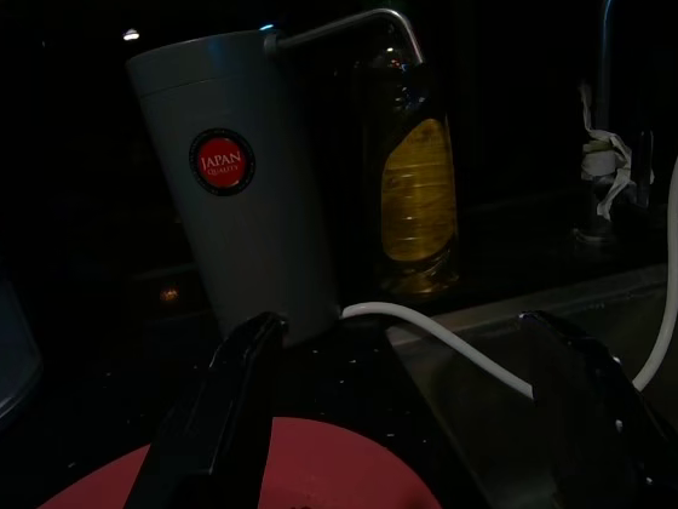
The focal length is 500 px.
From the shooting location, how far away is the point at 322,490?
23.2 centimetres

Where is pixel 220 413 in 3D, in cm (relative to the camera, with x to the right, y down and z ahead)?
(-1.7, 2.3, 7.3)

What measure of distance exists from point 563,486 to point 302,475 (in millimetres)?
184

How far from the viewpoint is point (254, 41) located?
1.090ft

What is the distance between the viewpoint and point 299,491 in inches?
9.26

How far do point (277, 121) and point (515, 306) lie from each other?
269mm

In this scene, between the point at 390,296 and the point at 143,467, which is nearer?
the point at 143,467

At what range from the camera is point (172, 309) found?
494mm

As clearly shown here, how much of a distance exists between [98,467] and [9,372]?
0.14m

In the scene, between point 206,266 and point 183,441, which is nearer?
point 183,441

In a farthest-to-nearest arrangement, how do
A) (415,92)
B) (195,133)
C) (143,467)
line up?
(415,92) > (195,133) > (143,467)

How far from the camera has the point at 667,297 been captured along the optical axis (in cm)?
44.6

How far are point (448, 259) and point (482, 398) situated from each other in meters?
0.13

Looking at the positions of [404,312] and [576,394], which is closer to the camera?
[576,394]

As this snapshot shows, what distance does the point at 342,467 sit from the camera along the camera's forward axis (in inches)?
9.34

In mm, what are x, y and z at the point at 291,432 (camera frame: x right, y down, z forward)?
(-25, 95, 263)

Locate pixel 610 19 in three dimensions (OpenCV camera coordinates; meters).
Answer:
(0.240, -0.208, 0.427)

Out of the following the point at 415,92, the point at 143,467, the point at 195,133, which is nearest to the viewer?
the point at 143,467

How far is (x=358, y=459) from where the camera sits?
237mm

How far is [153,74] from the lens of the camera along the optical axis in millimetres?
332

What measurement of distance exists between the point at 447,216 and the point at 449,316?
0.305 ft

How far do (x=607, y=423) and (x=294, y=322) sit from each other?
1.081 ft

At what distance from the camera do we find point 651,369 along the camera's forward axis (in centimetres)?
43.2
